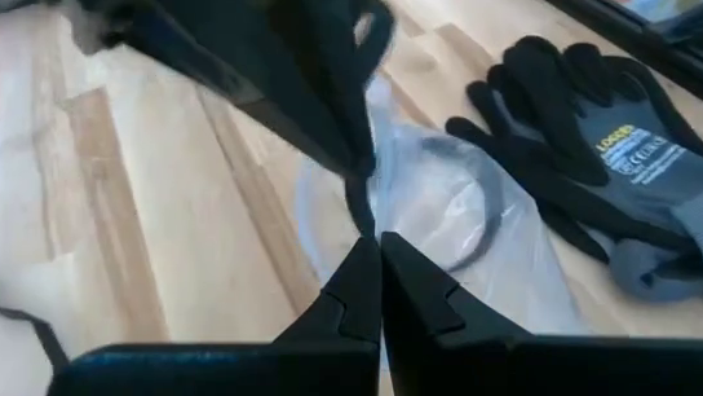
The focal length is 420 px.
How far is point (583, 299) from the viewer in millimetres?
239

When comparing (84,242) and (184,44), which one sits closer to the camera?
(184,44)

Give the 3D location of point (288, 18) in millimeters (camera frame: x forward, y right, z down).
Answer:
(103, -16, -45)

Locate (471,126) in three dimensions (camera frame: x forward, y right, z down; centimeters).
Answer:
(30.3, 8.5, -5.1)

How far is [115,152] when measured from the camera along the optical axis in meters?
0.317

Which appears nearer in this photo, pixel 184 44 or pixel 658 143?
pixel 184 44

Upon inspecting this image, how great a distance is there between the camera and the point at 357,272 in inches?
3.18

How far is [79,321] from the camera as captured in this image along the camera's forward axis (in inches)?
9.55

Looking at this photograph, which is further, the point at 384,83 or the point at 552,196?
the point at 384,83

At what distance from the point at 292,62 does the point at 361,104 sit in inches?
0.96

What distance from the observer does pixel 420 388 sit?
7.0 cm

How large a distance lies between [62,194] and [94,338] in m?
0.120

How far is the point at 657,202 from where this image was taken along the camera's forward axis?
253mm

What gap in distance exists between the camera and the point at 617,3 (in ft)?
1.188

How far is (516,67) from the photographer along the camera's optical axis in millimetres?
308

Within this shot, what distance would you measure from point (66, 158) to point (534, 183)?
340mm

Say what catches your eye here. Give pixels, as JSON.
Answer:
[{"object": "band", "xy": [445, 197]}]

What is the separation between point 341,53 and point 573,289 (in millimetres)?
203
